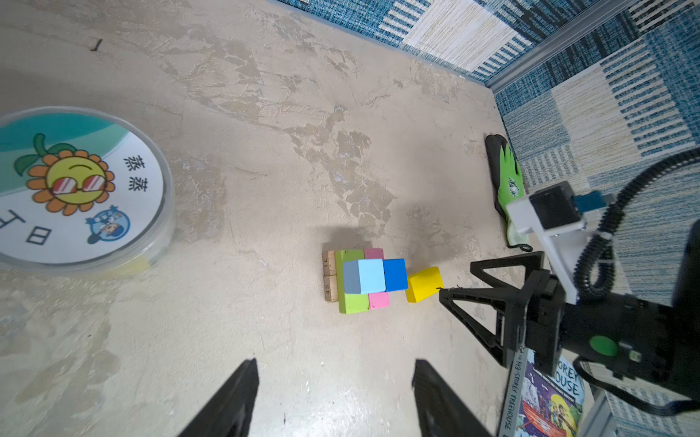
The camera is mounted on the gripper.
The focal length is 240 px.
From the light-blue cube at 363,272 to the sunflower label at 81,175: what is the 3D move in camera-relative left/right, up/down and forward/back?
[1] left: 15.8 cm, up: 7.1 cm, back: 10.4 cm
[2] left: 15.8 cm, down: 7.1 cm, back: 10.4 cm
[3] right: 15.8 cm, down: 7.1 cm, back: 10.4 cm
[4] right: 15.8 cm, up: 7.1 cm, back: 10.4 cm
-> [1] left: 15.8 cm, up: 7.1 cm, back: 10.4 cm
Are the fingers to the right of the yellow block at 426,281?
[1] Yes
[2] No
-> [2] No
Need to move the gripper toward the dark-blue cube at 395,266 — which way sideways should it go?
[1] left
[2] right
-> [2] right
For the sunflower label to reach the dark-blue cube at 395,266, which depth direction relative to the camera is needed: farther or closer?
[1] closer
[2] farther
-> [2] farther
